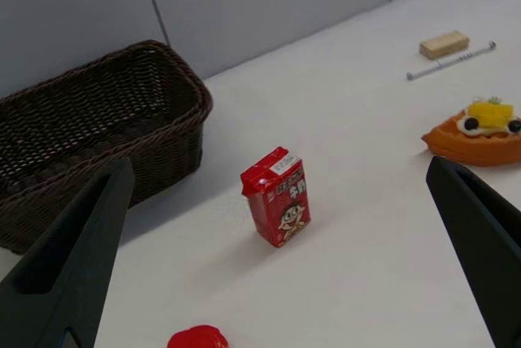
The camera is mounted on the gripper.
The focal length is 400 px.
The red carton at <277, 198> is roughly 2.2 inches across.
